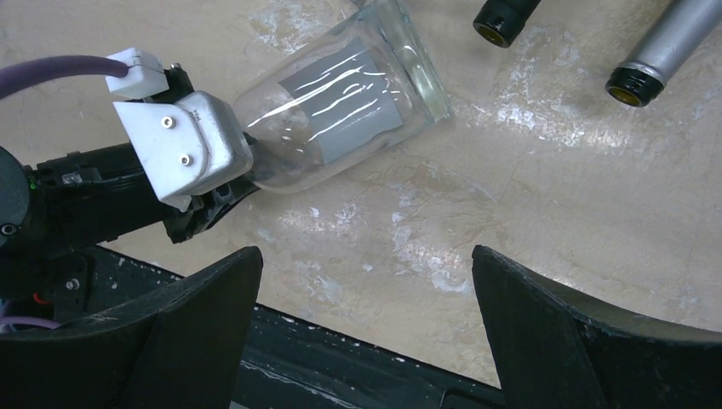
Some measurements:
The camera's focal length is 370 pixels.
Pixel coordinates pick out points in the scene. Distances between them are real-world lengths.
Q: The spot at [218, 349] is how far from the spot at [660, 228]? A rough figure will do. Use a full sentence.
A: Measured in 3D, the distance from the spot at [660, 228] to the spot at [218, 349] is 31 cm.
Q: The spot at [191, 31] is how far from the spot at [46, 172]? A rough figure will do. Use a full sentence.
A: Measured in 3D, the distance from the spot at [46, 172] to the spot at [191, 31] is 21 cm.
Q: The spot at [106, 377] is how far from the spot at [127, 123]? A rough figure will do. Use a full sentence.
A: Measured in 3D, the distance from the spot at [127, 123] to the spot at [106, 377] is 15 cm.
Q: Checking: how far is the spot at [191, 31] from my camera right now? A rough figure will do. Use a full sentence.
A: The spot at [191, 31] is at a depth of 36 cm.
